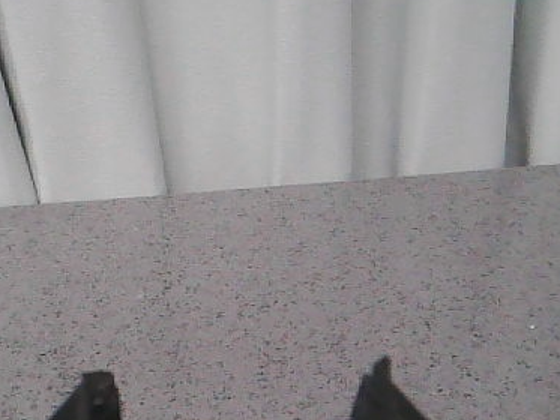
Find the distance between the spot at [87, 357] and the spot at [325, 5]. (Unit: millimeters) about 298 mm
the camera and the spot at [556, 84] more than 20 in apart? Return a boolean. true
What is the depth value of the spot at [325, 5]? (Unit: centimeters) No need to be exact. about 54 cm
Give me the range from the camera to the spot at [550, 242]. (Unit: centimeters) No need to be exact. about 56 cm
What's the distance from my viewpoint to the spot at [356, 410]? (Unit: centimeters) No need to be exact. about 10 cm
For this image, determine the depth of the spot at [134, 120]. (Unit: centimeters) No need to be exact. about 58 cm
